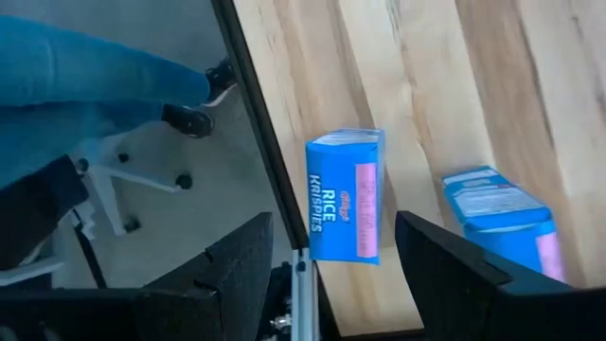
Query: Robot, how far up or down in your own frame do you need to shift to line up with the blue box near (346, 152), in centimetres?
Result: 0.7 up
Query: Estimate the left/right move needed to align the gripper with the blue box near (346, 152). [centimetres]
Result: 1.0 to the right
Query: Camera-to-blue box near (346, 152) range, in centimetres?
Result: 16.6
